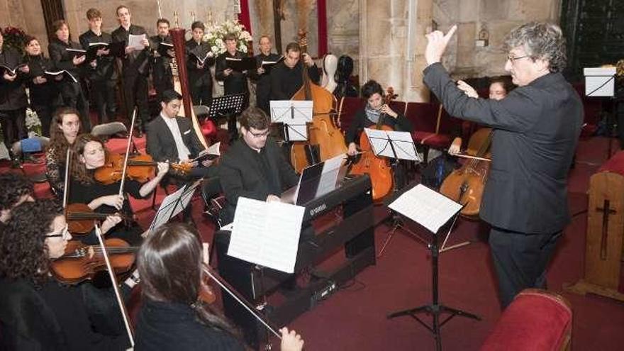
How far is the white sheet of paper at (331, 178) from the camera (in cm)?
392.3
